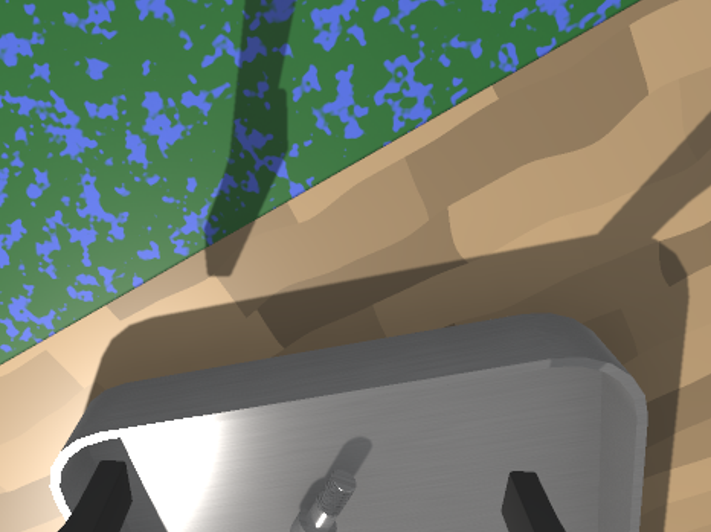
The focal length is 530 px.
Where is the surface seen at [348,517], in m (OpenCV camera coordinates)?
(-0.003, 0.099, 0.206)

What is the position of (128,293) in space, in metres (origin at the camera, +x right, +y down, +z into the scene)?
(-0.072, 0.009, 0.163)

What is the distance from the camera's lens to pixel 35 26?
13.0 cm

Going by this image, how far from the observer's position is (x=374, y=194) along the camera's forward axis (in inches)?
6.08

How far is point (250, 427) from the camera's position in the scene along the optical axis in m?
0.18

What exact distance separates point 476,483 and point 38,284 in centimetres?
16.9

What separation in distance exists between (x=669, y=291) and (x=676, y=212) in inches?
1.05

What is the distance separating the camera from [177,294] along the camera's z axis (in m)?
0.16

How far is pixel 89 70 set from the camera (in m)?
0.14

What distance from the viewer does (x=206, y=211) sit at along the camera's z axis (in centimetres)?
15.4

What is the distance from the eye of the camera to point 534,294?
0.17m

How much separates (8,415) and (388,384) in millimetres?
139

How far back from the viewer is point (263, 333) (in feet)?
0.56
